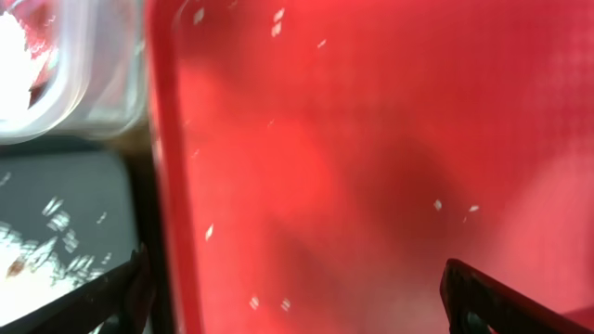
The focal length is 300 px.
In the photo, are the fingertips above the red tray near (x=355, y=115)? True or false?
False.

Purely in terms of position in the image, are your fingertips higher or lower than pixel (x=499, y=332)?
Higher.

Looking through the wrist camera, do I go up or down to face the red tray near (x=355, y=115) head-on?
Up.

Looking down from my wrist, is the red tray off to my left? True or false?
False.

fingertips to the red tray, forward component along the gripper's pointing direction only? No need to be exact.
~14 centimetres.

